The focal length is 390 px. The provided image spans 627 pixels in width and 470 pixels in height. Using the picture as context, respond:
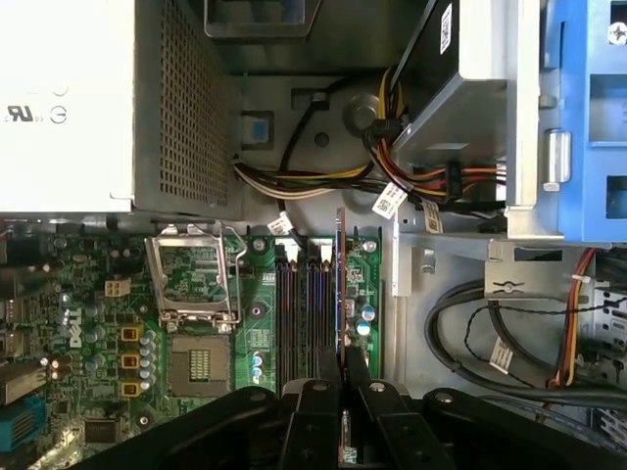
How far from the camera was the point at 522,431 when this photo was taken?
8.8 cm

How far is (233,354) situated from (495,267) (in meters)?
0.169

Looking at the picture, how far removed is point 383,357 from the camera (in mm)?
264

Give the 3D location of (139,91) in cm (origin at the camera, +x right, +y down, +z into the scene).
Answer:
(-5.1, -4.3, 11.3)

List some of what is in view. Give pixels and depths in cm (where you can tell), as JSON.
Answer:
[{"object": "empty processor socket", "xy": [184, 366], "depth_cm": 25.4}, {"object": "ram", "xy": [340, 284]}]

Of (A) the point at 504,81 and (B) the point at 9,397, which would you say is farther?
(B) the point at 9,397

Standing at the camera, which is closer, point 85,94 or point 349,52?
point 85,94

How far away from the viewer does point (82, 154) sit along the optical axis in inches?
4.35

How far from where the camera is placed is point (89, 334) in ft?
0.811

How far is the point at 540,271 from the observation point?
20.9 centimetres

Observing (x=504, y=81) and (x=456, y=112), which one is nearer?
(x=504, y=81)

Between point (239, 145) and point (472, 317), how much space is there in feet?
0.635

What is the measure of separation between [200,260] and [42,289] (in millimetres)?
108

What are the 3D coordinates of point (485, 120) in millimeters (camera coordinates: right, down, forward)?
(65, -45, 145)

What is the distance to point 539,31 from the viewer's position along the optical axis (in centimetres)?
10.5

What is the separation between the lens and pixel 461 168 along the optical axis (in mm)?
233

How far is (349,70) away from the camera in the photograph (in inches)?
9.66

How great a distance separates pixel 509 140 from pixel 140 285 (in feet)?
0.760
